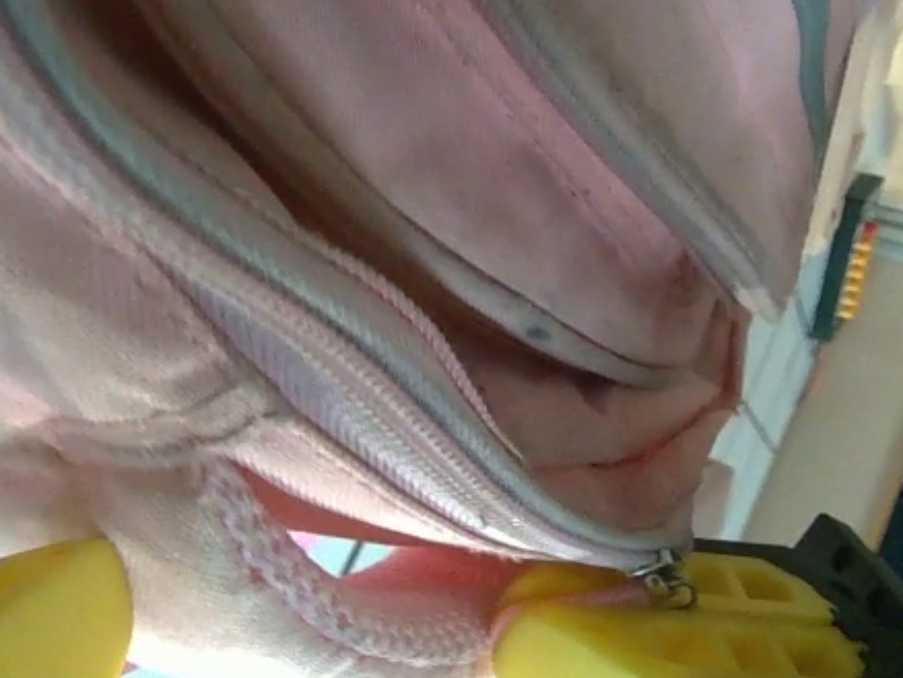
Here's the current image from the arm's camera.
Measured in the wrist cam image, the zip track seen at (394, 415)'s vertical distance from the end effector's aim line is 1.7 cm up.
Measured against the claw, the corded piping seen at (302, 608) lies left.
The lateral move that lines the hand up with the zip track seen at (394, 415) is 1.5 cm left.
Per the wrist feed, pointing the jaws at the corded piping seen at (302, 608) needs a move down.
